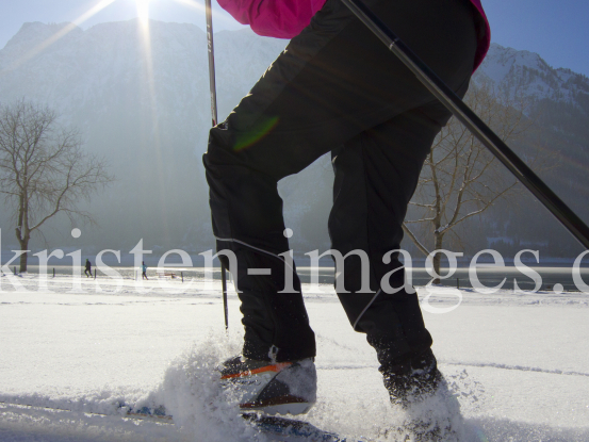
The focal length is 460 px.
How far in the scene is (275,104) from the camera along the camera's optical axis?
99 cm

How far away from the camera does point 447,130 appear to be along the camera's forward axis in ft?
41.1

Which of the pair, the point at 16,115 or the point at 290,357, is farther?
the point at 16,115

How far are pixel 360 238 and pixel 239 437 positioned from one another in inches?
18.3

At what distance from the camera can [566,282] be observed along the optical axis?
19.9 metres

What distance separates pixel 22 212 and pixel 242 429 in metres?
23.3

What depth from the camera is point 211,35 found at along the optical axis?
183 centimetres

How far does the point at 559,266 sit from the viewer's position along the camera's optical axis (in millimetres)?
45926

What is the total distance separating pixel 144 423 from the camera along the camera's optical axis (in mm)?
944

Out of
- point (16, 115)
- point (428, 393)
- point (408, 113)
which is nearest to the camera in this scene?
point (428, 393)

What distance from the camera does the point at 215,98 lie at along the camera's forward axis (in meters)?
1.75

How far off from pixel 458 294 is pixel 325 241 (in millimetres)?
66227

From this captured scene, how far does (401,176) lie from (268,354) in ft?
1.62

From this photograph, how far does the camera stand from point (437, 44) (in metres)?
0.90

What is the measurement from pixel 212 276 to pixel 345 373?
26.4 m

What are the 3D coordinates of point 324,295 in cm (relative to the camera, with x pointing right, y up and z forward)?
(51, -122, 739)

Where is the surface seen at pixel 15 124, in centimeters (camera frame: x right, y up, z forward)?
(-1198, 406, 2278)

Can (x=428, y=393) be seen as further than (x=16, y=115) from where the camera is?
No

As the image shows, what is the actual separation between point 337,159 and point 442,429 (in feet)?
2.05

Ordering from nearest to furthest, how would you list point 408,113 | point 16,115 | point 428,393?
point 428,393 → point 408,113 → point 16,115

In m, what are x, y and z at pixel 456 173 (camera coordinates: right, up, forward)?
(4.63, 1.35, 12.79)

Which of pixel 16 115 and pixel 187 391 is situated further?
pixel 16 115

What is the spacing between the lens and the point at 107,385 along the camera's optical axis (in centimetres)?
123
